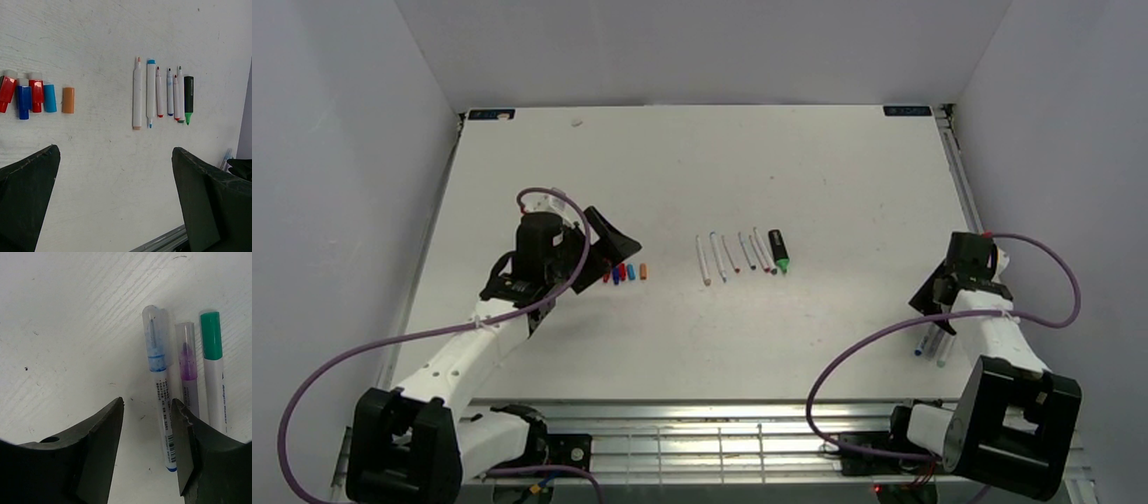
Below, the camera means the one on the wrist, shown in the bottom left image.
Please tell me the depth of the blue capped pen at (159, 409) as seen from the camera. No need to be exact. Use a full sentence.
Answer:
From the lens, the blue capped pen at (159, 409) is about 16 centimetres away.
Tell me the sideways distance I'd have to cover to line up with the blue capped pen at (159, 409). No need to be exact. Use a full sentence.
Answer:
The horizontal offset in the image from the tool tip to the blue capped pen at (159, 409) is 1 centimetre to the right.
